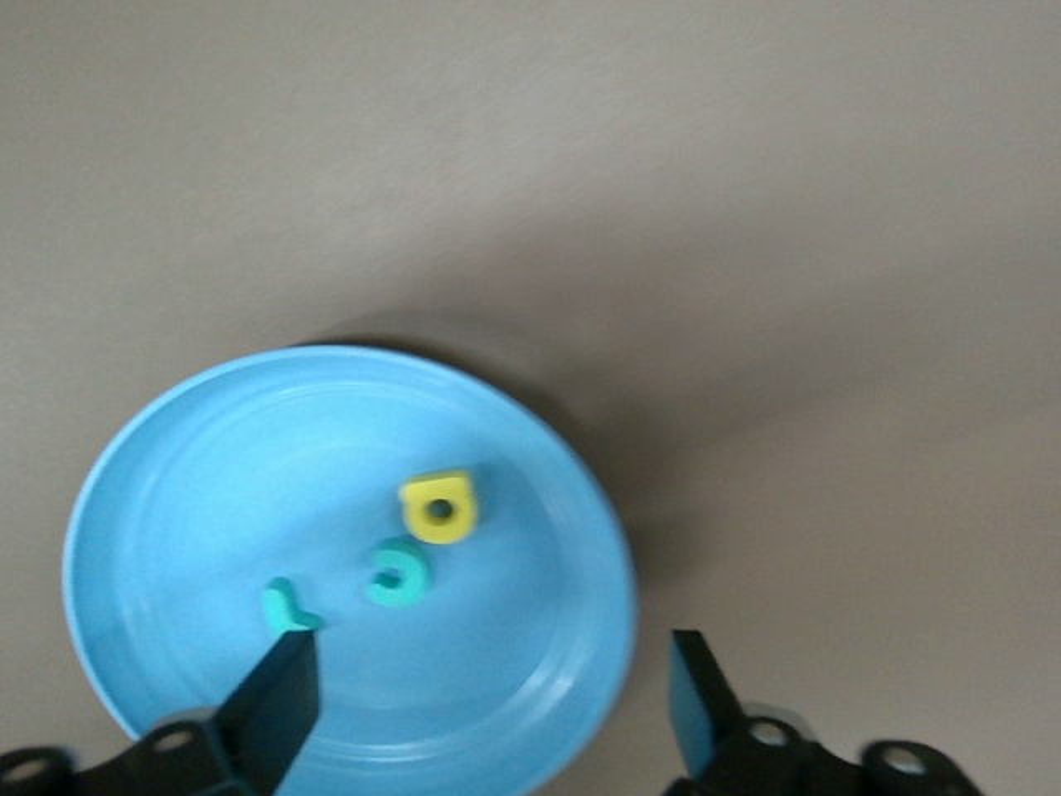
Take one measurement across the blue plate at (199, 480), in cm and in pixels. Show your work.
Physical span ≈ 19.6 cm
Edges: (62, 571), (632, 571)
Apparent span = 632 - 62 = 570 px
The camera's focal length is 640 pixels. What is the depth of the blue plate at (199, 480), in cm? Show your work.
Depth = focal length * physical span / apparent span = 640 * 19.6 / 570 = 22.0 cm
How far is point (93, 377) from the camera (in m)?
0.23
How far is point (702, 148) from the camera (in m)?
0.21
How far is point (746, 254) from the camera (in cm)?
21.8
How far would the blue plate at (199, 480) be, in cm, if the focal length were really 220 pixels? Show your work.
Depth = focal length * physical span / apparent span = 220 * 19.6 / 570 = 7.6 cm
